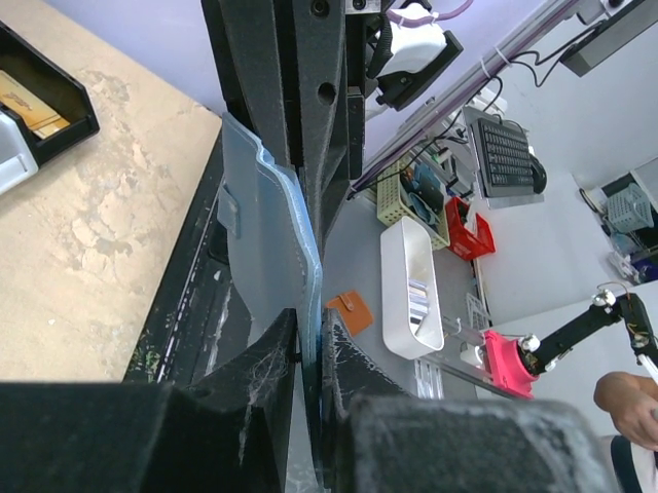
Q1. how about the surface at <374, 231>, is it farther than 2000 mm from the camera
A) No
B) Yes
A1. A

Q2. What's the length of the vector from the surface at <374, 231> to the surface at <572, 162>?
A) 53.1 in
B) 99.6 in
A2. B

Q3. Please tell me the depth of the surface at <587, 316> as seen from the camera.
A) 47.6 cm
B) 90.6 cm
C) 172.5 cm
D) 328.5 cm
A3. B

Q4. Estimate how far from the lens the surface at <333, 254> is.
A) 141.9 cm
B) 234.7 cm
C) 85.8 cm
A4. C

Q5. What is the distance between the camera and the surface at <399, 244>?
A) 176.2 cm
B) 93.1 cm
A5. B

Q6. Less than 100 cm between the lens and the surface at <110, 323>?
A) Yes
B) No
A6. A

